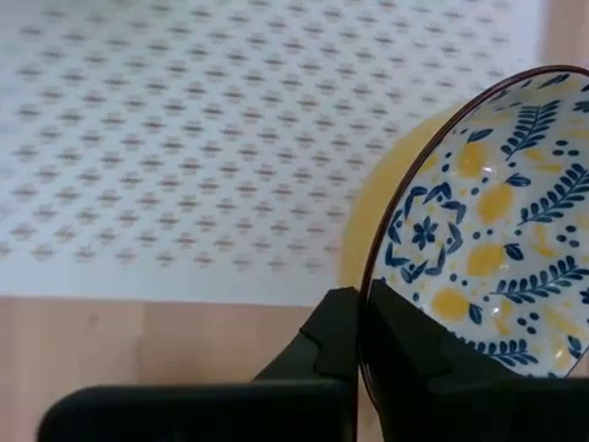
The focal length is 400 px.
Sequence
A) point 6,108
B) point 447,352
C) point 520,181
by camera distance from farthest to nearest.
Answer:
point 6,108
point 520,181
point 447,352

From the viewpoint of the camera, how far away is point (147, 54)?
0.263 meters

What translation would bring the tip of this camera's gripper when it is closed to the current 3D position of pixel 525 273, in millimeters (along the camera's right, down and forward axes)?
(82, 2, 55)

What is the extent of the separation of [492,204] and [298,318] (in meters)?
0.217

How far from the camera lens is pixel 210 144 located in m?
0.277

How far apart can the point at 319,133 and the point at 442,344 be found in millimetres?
231

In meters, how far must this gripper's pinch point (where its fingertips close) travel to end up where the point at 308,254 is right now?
0.197

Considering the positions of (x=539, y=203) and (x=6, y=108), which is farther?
(x=6, y=108)

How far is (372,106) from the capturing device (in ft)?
0.934

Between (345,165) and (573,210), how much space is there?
6.28 inches

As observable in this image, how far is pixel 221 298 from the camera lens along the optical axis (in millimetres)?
313

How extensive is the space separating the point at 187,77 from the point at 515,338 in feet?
0.798

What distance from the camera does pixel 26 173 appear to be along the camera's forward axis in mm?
265

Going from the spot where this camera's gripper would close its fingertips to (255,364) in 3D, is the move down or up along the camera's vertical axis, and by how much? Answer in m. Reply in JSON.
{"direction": "down", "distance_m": 0.102}

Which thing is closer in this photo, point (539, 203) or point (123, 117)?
point (539, 203)

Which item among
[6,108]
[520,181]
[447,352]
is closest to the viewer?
[447,352]

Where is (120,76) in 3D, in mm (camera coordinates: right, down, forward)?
(-112, -93, 263)

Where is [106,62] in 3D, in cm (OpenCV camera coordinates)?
(-12.0, -10.1, 26.0)

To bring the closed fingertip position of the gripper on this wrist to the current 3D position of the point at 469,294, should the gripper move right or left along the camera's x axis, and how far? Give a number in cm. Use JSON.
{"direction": "right", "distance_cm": 5.8}

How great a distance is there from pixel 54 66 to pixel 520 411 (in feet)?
0.986

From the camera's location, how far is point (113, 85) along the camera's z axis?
0.262 m

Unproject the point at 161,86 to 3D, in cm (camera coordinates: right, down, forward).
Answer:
(-8.7, -8.8, 26.7)

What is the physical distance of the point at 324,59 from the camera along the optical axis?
27.6 centimetres

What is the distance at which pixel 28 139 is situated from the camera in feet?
0.855

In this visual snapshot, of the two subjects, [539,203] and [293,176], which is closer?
[539,203]

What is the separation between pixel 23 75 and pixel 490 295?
292 mm

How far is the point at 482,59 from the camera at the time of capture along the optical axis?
12.03 inches
